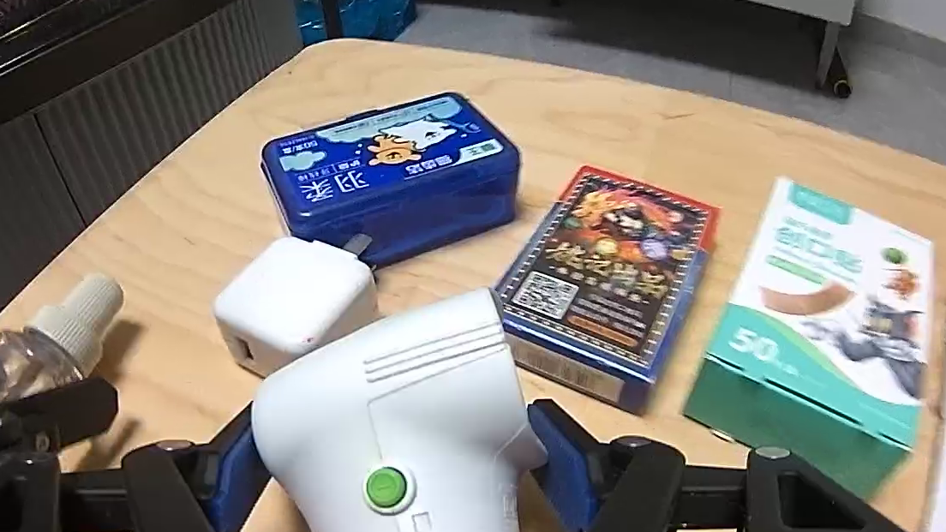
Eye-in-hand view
Should the camera pan right to bring the green-and-white carton at (823,313) to the centre of the shot?
yes
Is it true that the white charger is anywhere but the left half of the image?
no
Of two statements, 'the white charger is left of the centre' and 'the white charger is right of the centre', which is true, the first or the second?
the first
